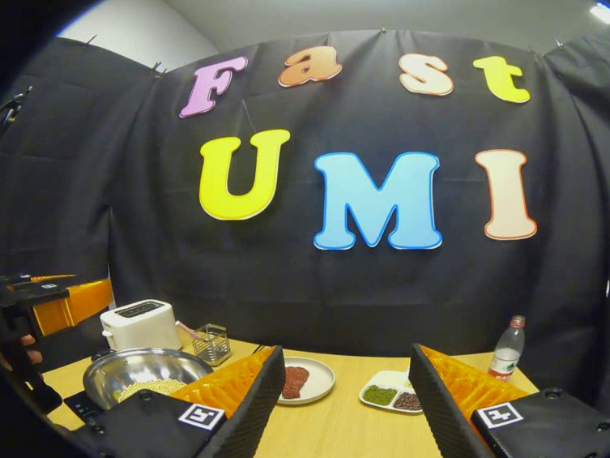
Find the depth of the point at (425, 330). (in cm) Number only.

63.4

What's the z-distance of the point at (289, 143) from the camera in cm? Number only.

79.7

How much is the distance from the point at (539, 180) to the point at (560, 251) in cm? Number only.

26.7

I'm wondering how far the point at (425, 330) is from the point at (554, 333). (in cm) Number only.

46.4

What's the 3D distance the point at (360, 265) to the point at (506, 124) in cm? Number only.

72.5

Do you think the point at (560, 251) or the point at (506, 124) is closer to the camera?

point at (560, 251)

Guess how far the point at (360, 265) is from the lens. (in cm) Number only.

70.9

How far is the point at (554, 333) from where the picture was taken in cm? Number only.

46.8

